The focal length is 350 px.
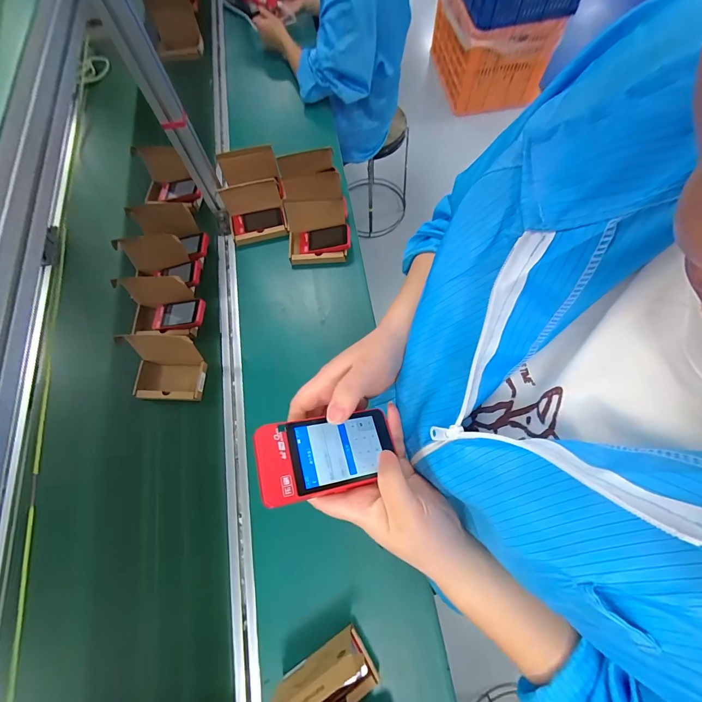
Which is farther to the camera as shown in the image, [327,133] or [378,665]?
[327,133]

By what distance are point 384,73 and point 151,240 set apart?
0.833m

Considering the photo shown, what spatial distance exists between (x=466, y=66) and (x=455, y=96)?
0.158 m

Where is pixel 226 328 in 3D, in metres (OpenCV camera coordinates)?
(-0.287, -0.051, 0.797)

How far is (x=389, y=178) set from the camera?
1.742 metres

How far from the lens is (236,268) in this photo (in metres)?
0.885

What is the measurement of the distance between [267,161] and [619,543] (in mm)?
1027

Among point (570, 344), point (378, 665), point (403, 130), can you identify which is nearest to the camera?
point (570, 344)

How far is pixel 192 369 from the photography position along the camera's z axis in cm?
78.2

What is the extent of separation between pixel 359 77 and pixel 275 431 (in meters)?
1.180

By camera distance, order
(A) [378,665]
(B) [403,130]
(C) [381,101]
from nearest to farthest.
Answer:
(A) [378,665] → (C) [381,101] → (B) [403,130]

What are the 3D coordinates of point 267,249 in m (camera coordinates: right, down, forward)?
(-0.211, -0.255, 0.873)

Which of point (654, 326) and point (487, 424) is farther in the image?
point (487, 424)

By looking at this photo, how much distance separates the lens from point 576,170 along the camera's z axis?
19.5cm

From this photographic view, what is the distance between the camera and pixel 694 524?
14.0 cm

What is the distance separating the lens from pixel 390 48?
0.976 m

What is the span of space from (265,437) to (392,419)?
11.7 centimetres

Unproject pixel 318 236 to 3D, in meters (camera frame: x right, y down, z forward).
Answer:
(-0.079, -0.279, 0.843)

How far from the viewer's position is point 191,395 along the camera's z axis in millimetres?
737

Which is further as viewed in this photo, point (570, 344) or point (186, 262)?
point (186, 262)

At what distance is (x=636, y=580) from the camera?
196mm

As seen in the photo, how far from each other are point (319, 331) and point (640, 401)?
0.631 m

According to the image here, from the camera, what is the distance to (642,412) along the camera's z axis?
187 mm
